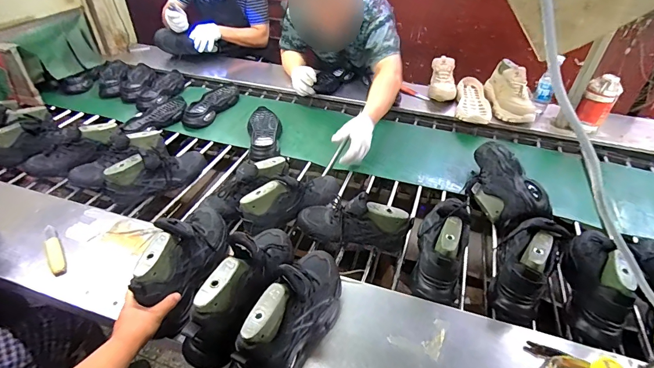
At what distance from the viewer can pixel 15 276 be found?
2.611 ft

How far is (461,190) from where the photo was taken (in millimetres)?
1099

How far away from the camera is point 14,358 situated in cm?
87.5

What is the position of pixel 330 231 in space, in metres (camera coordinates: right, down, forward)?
(0.009, 0.117, 0.891)

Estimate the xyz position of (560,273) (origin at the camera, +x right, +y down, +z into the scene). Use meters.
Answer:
(0.554, 0.213, 0.864)

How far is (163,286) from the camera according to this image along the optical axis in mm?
664

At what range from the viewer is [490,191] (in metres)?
1.02

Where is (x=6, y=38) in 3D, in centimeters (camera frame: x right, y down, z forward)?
(-134.6, -61.1, 153.1)

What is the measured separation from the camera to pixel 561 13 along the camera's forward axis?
0.32m

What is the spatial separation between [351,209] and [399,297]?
224mm

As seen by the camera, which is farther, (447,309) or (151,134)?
(151,134)

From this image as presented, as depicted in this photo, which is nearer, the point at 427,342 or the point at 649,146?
the point at 427,342

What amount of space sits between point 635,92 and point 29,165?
7.679ft

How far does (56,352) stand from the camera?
0.93 metres

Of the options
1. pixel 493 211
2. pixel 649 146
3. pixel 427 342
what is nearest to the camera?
pixel 427 342

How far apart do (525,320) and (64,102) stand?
6.378ft

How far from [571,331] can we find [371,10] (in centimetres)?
121.8

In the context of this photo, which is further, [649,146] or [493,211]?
[649,146]

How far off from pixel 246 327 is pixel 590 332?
0.69 meters

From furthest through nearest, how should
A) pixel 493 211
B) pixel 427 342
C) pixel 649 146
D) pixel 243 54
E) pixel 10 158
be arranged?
pixel 243 54 → pixel 649 146 → pixel 10 158 → pixel 493 211 → pixel 427 342

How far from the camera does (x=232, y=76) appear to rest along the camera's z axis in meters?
2.12

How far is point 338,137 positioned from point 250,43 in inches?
52.59

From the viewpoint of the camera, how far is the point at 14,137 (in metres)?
1.18
